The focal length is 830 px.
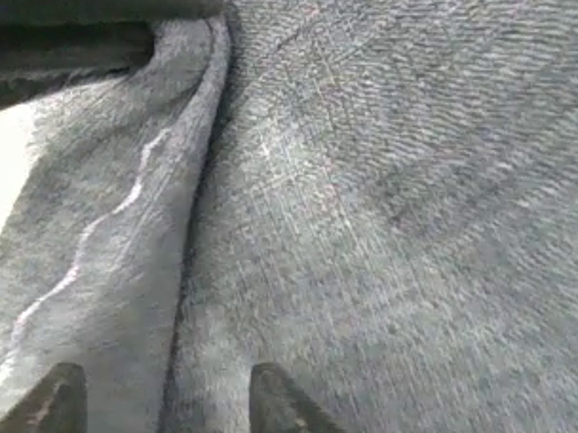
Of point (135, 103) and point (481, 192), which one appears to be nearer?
point (481, 192)

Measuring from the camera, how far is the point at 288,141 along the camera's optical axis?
162mm

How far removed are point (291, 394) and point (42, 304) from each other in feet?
0.222

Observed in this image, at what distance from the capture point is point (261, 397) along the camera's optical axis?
144 millimetres

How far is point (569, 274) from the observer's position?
13.3cm

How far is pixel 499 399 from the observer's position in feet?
0.453

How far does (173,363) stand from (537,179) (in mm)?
81

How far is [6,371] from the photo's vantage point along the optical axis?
0.543ft

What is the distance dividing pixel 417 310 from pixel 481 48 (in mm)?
44

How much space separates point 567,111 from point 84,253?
0.307 feet

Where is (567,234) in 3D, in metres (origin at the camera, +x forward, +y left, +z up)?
(0.134, -0.042, -0.003)

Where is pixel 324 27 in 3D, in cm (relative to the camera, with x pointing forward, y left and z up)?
(15.8, -0.6, 3.5)

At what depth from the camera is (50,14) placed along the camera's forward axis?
13.0 centimetres

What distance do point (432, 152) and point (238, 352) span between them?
5.4 cm

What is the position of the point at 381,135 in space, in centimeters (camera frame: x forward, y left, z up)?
(15.0, -1.5, 1.4)

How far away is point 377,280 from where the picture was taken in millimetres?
150

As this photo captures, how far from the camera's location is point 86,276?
0.166 meters

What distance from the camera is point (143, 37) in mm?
159

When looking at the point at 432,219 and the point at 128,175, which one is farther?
the point at 128,175

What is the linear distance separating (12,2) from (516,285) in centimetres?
8.9

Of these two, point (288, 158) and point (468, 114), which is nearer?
point (468, 114)
